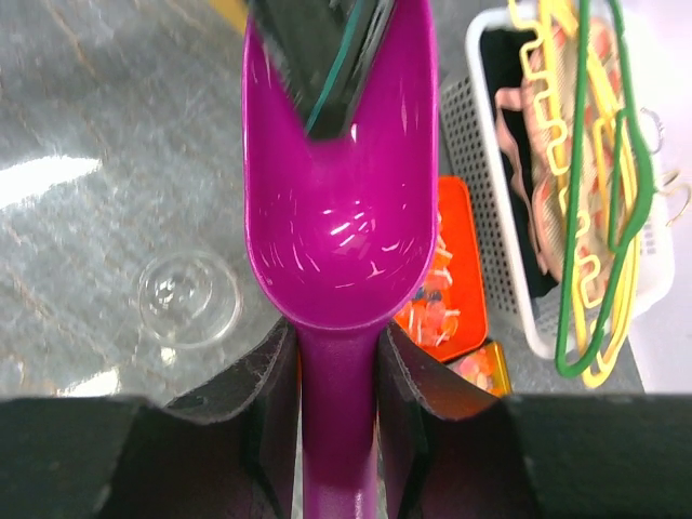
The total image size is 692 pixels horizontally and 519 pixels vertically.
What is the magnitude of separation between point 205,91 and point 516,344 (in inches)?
18.50

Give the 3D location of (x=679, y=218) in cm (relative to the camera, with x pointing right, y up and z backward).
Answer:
(42.7, 5.3, -53.2)

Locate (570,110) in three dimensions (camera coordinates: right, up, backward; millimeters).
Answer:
(226, 149, -418)

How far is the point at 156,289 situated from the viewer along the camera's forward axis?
1.201 ft

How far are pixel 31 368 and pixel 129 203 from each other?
0.15 meters

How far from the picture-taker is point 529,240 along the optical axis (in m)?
0.45

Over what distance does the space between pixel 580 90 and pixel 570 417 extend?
468mm

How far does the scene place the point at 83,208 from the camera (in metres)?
0.34

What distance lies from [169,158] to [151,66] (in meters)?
0.08

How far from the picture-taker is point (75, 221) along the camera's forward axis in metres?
0.34

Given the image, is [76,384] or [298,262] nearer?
[298,262]

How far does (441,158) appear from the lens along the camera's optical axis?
1.620 ft

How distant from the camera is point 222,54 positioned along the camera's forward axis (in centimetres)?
38.9

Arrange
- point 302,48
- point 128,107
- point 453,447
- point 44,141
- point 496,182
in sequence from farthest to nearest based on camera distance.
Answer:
point 496,182
point 128,107
point 44,141
point 302,48
point 453,447

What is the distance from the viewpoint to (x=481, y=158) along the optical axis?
42.0 centimetres

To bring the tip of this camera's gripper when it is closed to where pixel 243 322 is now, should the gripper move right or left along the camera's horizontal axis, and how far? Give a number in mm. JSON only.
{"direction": "left", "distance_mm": 93}

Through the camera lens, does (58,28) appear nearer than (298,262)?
No

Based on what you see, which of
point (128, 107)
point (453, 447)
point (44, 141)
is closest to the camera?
point (453, 447)

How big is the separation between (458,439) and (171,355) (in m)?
0.37

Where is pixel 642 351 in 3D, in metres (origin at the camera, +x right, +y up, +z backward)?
(0.471, -0.144, -0.659)

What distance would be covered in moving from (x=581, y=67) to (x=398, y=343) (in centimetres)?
42.7

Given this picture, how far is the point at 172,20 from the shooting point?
0.37 m

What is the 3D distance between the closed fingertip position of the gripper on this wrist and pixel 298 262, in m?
0.03

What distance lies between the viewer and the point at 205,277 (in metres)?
0.38

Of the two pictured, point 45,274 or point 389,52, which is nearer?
point 389,52

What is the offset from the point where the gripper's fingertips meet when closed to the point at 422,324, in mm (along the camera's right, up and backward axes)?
(89, -52, -325)

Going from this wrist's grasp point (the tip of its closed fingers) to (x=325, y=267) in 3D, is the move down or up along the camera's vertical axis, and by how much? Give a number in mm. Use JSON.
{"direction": "up", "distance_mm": 18}
